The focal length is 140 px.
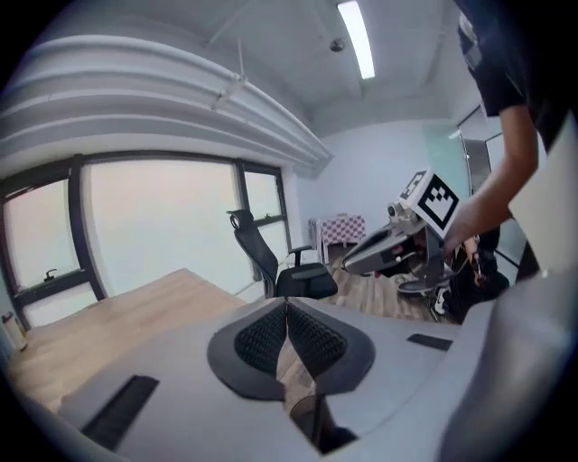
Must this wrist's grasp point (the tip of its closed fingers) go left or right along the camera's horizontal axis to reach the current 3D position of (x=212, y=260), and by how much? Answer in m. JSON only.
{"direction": "left", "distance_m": 0.828}

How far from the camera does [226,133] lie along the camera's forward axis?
1124mm

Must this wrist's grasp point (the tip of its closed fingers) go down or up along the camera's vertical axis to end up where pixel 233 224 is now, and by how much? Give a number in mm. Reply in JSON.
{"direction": "up", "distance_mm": 105}

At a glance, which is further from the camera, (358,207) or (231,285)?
(358,207)

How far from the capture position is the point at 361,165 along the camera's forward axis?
233.8 centimetres

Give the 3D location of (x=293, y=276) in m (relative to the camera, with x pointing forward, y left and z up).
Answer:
(0.853, -0.056, -0.298)

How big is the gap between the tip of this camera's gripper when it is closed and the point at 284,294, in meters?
0.959

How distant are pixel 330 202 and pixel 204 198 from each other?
2438mm

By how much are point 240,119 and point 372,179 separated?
245.6 centimetres

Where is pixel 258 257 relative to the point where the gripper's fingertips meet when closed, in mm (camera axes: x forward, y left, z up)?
(825, 195, -136)

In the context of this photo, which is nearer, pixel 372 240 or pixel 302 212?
pixel 372 240

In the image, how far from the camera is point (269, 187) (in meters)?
2.233

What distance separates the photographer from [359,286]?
1501 mm

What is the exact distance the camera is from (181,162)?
3.549 ft

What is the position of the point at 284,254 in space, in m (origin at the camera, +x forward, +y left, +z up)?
(2.551, 0.024, -0.442)

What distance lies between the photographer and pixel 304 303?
0.094 m

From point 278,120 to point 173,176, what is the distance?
1.209m

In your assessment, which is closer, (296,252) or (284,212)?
(296,252)

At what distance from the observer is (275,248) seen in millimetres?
2345

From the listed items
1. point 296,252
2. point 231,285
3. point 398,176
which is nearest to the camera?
point 296,252

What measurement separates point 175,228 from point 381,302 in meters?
2.177

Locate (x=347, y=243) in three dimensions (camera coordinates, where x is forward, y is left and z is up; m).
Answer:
(2.973, -1.436, -0.287)

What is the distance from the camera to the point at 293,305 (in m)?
0.095

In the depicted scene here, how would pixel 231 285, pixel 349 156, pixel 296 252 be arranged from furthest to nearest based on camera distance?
pixel 349 156, pixel 231 285, pixel 296 252

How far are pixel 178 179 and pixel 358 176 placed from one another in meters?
2.917

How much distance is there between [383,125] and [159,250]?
151.66 inches

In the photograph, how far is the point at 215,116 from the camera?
93.8 cm
